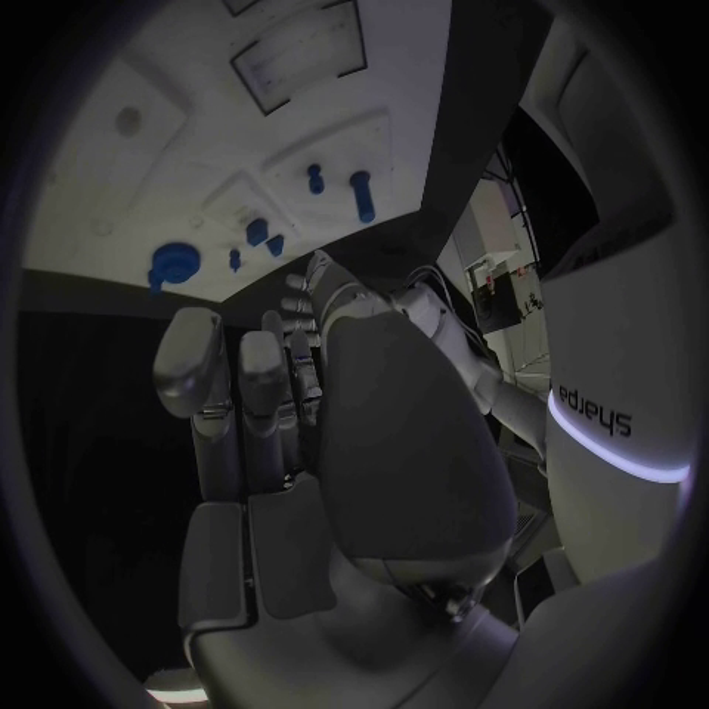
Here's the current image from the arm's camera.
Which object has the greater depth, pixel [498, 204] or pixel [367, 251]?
pixel [498, 204]
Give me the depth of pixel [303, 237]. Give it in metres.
0.254 m
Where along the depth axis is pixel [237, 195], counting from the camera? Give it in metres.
0.146 m
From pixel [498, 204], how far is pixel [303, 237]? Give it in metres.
1.784 m
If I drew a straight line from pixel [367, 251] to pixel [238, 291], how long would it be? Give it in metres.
0.254 m
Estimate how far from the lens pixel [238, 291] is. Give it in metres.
0.333 m
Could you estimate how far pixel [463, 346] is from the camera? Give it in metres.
0.406 m
